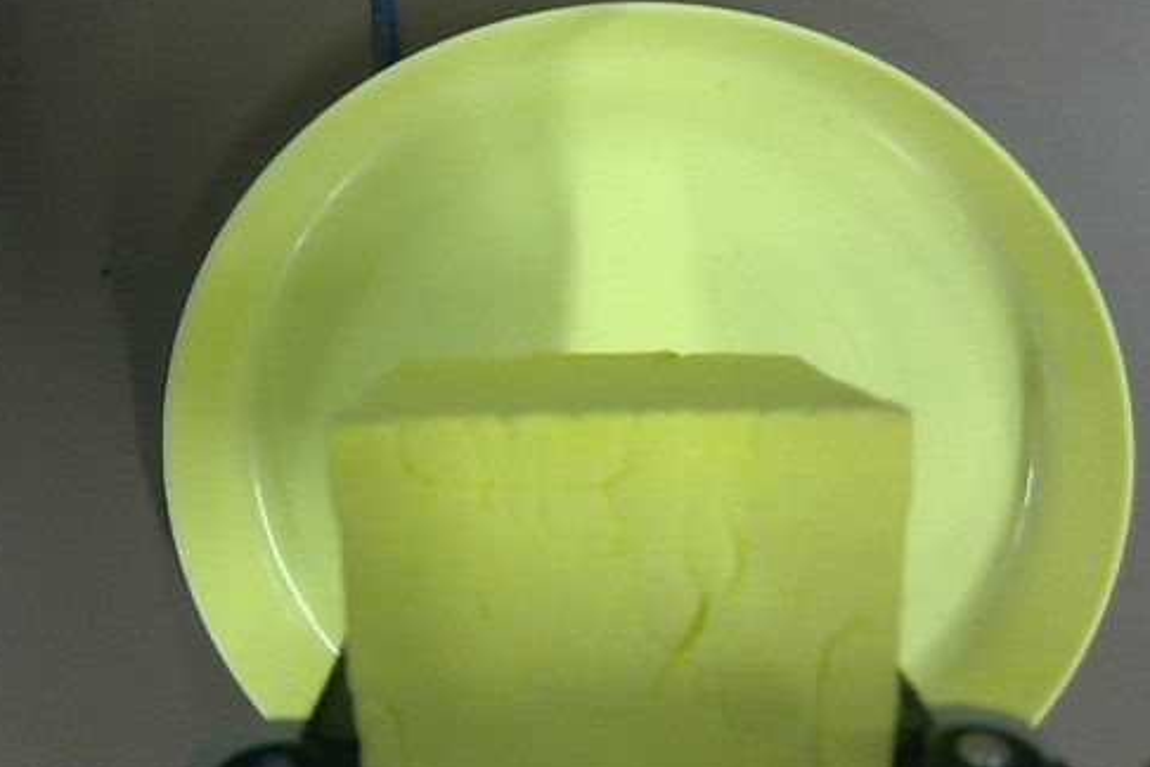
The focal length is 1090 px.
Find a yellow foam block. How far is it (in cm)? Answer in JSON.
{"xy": [621, 593], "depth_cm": 11.5}
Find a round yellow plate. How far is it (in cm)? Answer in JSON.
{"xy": [469, 207], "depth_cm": 22.4}
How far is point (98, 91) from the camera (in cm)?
23.1
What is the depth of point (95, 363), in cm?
24.4
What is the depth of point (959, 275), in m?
0.220
